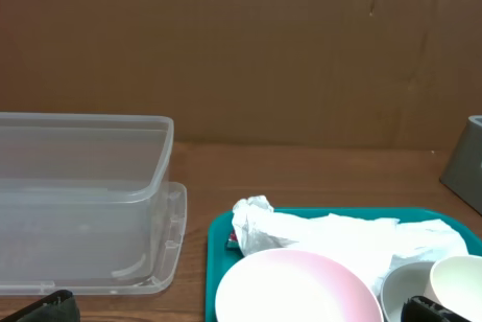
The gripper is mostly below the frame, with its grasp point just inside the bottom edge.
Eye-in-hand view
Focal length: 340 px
how far is the hand from the white cup at pixel (x=478, y=286) at the finger tips
[mm] Use a full sentence.
The gap from the gripper tips to the white cup at pixel (x=478, y=286) is around 213 mm.
Report the horizontal and vertical correction that brings the gripper in line with the pink bowl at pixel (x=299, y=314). [mm] Use a full sentence.
You point straight at the pink bowl after moving 49 mm right and 148 mm down.
distance from camera to the pink bowl? [mm] Use a full sentence.
Looking through the camera, the pink bowl is about 285 mm away.
